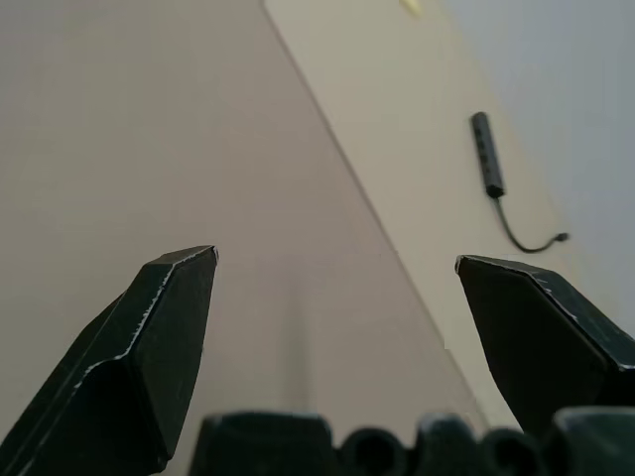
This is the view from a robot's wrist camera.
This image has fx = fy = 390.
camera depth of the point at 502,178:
47.0 centimeters
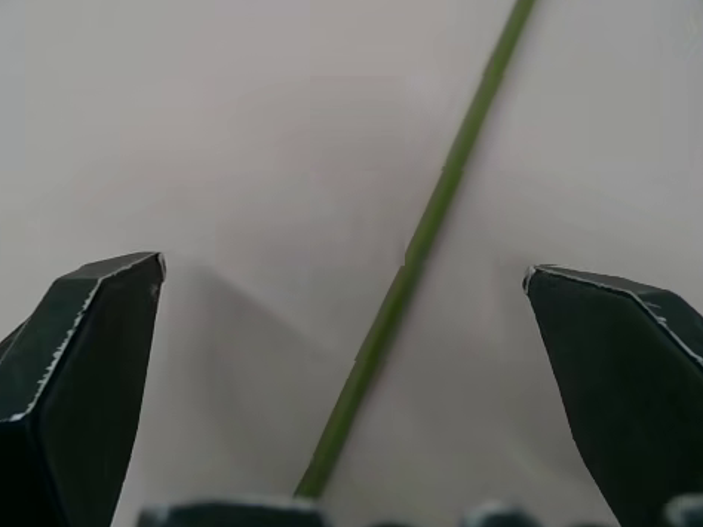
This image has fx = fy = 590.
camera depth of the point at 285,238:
11.3 centimeters
